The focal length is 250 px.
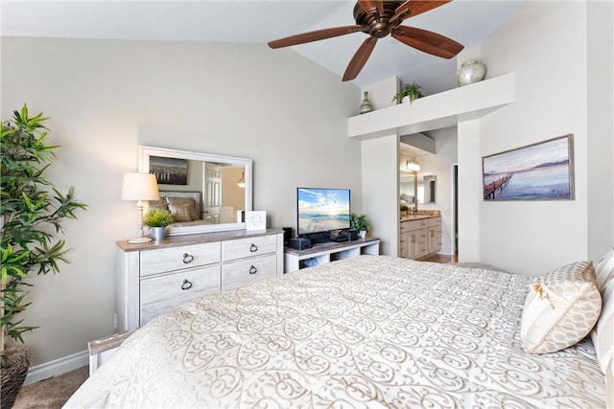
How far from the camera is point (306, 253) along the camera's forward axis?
110 inches

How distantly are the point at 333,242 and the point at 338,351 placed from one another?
8.45 ft

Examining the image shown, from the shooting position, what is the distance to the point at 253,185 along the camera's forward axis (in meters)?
2.98

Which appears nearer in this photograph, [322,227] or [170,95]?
[170,95]

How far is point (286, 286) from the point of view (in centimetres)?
138

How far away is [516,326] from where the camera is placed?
917 millimetres

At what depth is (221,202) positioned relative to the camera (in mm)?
2656

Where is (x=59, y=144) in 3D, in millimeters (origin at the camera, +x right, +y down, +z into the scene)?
(-1802, -439, 1848)

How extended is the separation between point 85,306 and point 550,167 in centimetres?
394

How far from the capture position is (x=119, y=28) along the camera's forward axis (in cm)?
197

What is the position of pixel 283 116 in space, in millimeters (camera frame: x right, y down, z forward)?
(-301, -1132, 3262)

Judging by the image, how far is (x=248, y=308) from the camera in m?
1.10

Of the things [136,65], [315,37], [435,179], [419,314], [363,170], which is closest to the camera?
[419,314]

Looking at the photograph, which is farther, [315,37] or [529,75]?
[529,75]

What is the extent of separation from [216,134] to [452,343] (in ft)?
8.53

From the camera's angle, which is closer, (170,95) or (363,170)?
(170,95)

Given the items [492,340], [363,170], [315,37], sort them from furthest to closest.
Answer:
[363,170], [315,37], [492,340]

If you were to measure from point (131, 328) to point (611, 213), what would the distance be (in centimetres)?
332

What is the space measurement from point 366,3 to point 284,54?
2101 millimetres

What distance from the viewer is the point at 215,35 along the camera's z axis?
2523mm

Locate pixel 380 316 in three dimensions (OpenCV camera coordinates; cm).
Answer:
(29, 44, 100)

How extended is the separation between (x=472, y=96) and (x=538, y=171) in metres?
1.08

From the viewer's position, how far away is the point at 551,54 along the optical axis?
2146mm
